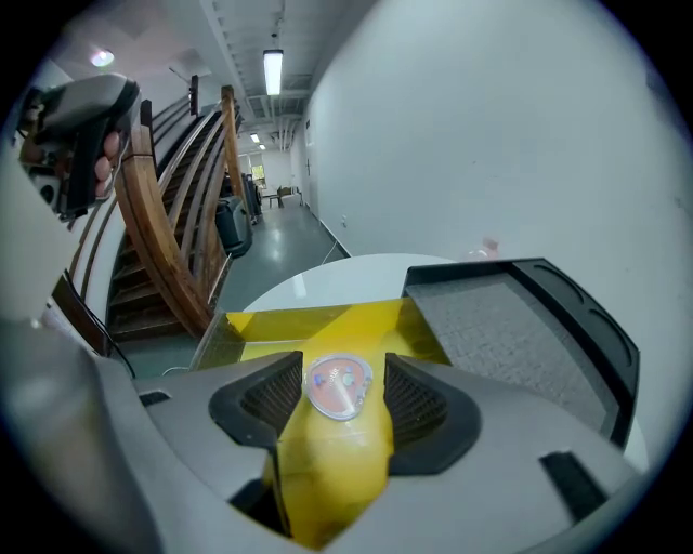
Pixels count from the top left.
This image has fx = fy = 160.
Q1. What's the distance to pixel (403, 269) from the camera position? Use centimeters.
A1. The camera is 26.9 centimeters from pixel (403, 269).

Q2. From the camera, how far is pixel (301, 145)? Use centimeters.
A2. Close to 298.2 centimeters.

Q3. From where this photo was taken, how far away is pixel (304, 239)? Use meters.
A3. 2.177 meters from the camera.

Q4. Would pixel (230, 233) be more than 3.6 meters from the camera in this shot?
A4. no

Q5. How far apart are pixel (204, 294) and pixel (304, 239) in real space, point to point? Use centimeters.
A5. They're about 144.1 centimeters apart.

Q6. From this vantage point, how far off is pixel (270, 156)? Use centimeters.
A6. The depth is 346.5 centimeters.

